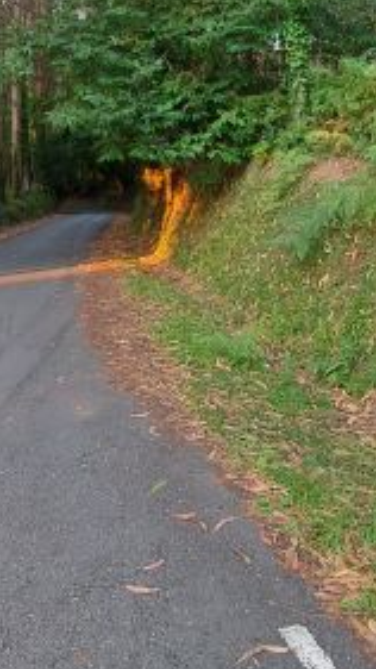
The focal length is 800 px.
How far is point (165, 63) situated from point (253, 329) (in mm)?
6511

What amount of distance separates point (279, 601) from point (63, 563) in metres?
0.94

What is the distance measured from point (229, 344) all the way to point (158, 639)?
14.3 ft

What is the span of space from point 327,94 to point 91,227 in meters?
19.1

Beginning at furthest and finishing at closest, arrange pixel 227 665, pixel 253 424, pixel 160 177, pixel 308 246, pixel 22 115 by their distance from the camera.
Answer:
pixel 22 115 → pixel 160 177 → pixel 308 246 → pixel 253 424 → pixel 227 665

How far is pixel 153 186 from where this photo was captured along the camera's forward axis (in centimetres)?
2103

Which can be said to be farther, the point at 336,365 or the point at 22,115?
the point at 22,115

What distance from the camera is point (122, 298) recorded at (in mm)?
11136

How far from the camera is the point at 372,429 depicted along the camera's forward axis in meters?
5.43

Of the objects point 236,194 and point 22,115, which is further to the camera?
point 22,115

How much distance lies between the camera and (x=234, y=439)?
5.29 metres

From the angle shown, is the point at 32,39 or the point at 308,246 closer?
the point at 308,246

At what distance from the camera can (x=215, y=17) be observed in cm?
1211

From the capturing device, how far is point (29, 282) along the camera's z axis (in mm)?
13285

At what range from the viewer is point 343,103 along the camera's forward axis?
9705 millimetres

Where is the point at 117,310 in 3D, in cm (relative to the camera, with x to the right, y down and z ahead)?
(-89, -34, 1018)

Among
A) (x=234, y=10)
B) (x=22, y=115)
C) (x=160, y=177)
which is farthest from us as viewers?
(x=22, y=115)

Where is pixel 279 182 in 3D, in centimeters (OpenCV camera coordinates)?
(117, -196, 1000)

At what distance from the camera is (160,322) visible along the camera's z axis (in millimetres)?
9113

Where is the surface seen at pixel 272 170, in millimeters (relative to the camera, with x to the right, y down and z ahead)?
(1166, -2285, 10780)

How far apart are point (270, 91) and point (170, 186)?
5.76m

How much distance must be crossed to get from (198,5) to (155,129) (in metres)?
2.25

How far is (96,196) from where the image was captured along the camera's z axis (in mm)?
53575
